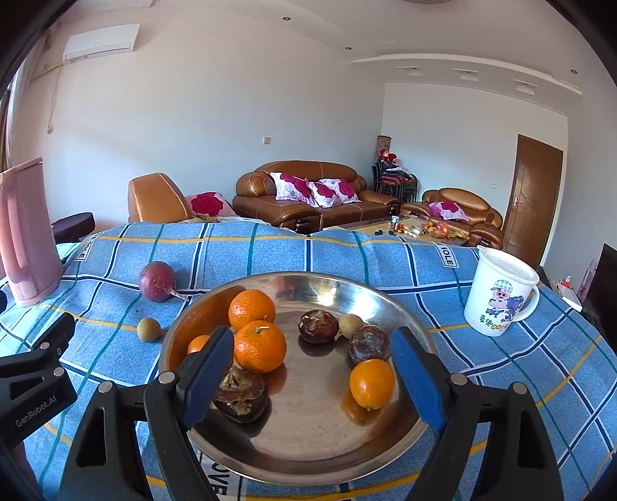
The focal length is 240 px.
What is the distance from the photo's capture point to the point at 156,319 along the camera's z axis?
0.232 m

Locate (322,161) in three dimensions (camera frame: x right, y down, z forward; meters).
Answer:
(0.174, -1.526, 3.240)

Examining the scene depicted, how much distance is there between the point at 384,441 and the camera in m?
0.126

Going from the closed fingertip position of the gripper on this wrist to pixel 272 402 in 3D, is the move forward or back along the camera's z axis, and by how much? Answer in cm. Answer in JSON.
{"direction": "forward", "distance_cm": 3.6}

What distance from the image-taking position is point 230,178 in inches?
95.36

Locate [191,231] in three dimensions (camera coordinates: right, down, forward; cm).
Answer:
(-18.1, -5.1, 32.4)

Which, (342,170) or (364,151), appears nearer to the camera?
(342,170)

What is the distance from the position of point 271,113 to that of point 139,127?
1561 mm

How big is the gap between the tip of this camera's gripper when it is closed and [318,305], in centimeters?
15.0

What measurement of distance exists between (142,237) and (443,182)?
4232 millimetres

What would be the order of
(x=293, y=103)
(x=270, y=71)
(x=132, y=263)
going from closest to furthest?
(x=132, y=263) → (x=270, y=71) → (x=293, y=103)

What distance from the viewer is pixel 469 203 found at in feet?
9.487

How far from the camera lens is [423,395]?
74 millimetres

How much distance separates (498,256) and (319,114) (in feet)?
11.122

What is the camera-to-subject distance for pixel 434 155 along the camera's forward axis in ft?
11.123

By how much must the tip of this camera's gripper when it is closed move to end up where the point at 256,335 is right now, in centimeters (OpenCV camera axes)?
(-4.5, 2.0, 5.4)

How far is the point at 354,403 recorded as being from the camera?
0.554 ft

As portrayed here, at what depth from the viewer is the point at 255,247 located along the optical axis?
316 millimetres

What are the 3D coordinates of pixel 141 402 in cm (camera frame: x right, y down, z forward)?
(-6.0, 4.9, 5.7)

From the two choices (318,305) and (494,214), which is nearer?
(318,305)

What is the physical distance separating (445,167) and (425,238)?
259.6 centimetres

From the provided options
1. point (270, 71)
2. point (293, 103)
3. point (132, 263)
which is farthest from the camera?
point (293, 103)

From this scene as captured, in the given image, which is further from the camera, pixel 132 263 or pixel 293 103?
pixel 293 103

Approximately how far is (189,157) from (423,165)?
3650 millimetres

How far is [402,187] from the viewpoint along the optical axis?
3492 mm

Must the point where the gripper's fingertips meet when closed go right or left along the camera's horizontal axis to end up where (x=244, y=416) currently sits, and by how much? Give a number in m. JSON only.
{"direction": "left", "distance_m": 0.047}

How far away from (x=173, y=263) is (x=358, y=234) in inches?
11.15
